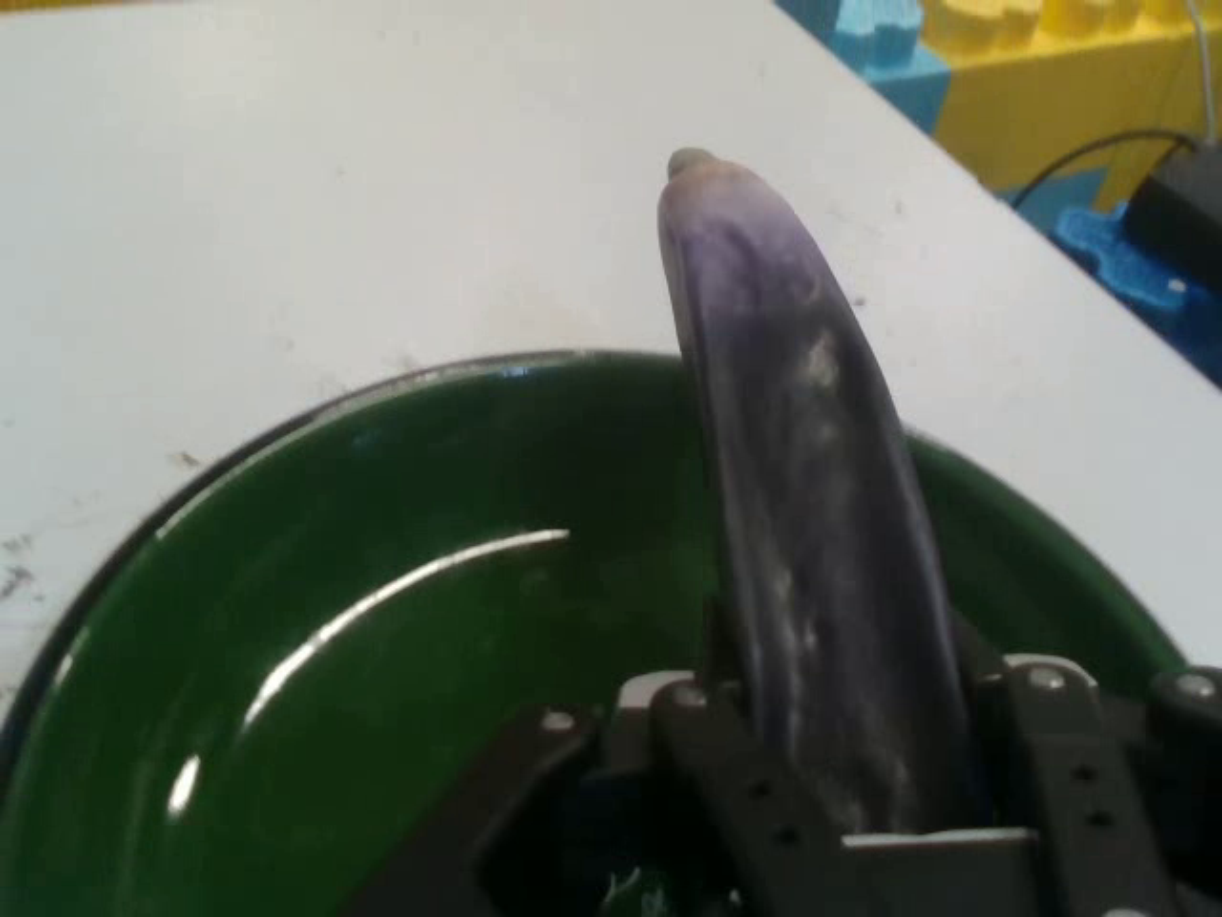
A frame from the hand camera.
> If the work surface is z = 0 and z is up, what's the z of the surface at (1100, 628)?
Approx. 1.2 in.
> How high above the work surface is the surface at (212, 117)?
Approx. 0.0 in.
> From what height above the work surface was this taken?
Approx. 8.3 in.
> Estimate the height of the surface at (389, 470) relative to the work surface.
Approx. 0.9 in.
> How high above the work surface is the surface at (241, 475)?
Approx. 1.3 in.
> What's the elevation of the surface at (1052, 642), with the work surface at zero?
Approx. 0.9 in.
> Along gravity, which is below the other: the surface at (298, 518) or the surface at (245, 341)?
The surface at (245, 341).
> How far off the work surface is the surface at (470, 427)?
Approx. 1.0 in.
